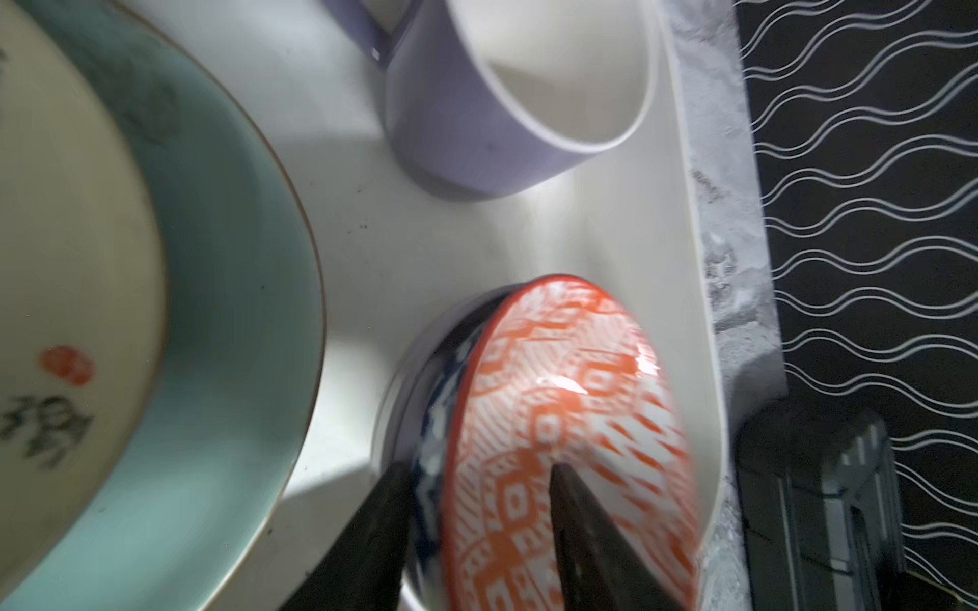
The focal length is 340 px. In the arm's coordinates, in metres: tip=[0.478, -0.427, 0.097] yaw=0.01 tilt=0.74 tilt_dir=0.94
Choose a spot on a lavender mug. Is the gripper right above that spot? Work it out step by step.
Lavender mug: at (477, 133)
Going straight down, the gripper lands at: (398, 418)
Gap right in the picture ≈ 0.005 m
Gap up in the picture ≈ 0.101 m
Picture right, in the arm's axes = (cos(yaw), sin(yaw)) = (cos(0.01), sin(0.01)) = (1.000, 0.010)
Picture up, in the arm's axes = (-sin(yaw), cos(yaw)) = (-0.010, 1.000)
Move = gap right · picture right + gap up · picture up = 0.005 · (1.000, 0.010) + 0.101 · (-0.010, 1.000) = (0.004, 0.101) m
Goal = tip + move = (0.478, -0.427) + (0.004, 0.101) = (0.482, -0.326) m
Distance to move = √(0.004² + 0.101²) = 0.101 m
Lined up (within 0.02 m)? 0.101 ≥ 0.02, so no
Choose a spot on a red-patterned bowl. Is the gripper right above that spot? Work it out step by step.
Red-patterned bowl: at (572, 381)
Going straight down, the gripper lands at: (398, 418)
Gap right in the picture ≈ 0.058 m
Gap up in the picture ≈ 0.019 m
Picture right, in the arm's axes = (cos(yaw), sin(yaw)) = (cos(0.01), sin(0.01)) = (1.000, 0.010)
Picture up, in the arm's axes = (-sin(yaw), cos(yaw)) = (-0.010, 1.000)
Move = gap right · picture right + gap up · picture up = 0.058 · (1.000, 0.010) + 0.019 · (-0.010, 1.000) = (0.058, 0.020) m
Goal = tip + move = (0.478, -0.427) + (0.058, 0.020) = (0.536, -0.407) m
Distance to move = √(0.058² + 0.020²) = 0.061 m
Lined up (within 0.02 m)? 0.061 ≥ 0.02, so no
